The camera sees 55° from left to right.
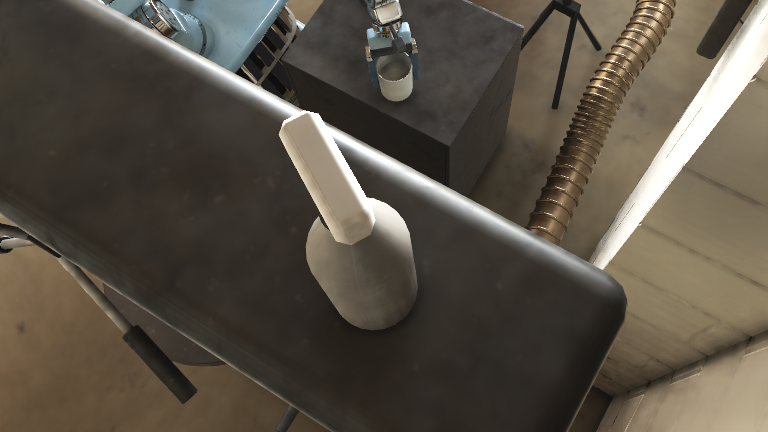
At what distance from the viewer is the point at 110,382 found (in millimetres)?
2219

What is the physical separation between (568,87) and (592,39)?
0.17 m

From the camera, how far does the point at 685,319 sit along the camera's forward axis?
1.24m

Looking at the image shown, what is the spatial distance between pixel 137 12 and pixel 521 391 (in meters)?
1.61

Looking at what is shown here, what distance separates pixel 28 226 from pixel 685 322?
1.04m

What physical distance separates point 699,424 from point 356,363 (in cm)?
82.5

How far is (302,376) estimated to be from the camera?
0.56 meters

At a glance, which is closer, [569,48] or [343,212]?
[343,212]

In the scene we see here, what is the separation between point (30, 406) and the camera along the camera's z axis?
2215 mm

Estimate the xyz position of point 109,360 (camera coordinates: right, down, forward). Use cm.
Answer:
(-84.0, 44.2, 224.1)

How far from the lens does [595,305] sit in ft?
1.82

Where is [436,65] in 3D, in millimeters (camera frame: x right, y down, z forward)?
(129, -371, 1803)

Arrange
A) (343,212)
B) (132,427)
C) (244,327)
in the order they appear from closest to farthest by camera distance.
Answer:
(343,212)
(244,327)
(132,427)

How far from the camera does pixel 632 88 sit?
2397 mm

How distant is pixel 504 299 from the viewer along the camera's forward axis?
56.1 cm

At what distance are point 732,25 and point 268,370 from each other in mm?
891

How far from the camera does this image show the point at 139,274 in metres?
0.59

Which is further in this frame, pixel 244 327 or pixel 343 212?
pixel 244 327

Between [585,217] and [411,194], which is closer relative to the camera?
[411,194]

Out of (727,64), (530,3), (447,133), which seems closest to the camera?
(727,64)

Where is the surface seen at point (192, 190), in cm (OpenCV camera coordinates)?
(-16.0, -2.1, 61.2)

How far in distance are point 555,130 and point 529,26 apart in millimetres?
399

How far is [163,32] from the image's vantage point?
6.046 feet
